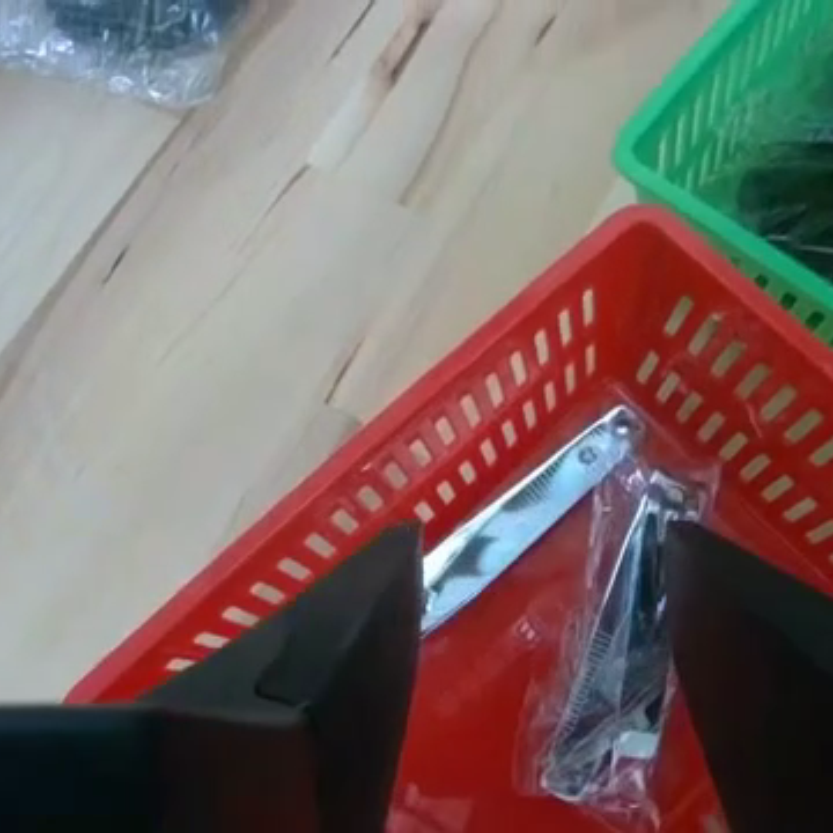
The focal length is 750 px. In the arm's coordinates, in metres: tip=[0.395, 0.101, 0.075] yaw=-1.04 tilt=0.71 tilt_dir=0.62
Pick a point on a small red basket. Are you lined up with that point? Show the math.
Small red basket: at (829, 544)
Spot straight below the gripper: (554, 614)
Error right in the picture ≈ 0.065 m
Error up in the picture ≈ 0.014 m
Picture right, in the arm's axes = (cos(yaw), sin(yaw)) = (cos(-1.04), sin(-1.04)) = (0.506, -0.862)
Picture up, in the arm's axes = (-sin(yaw), cos(yaw)) = (0.862, 0.506)
Move = error right × picture right + error up × picture up = 0.065 × (0.506, -0.862) + 0.014 × (0.862, 0.506) = (0.045, -0.049) m
Goal = tip + move = (0.395, 0.101) + (0.045, -0.049) = (0.440, 0.052) m
Length of the move = √(0.045² + (-0.049)²) = 0.067 m
Lined up (within 0.02 m)? 0.067 ≥ 0.02, so no
